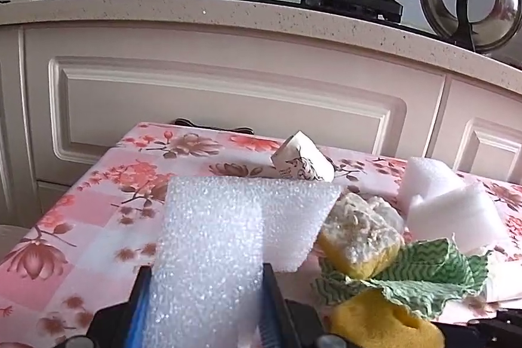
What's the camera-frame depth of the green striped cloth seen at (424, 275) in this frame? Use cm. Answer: 22.0 cm
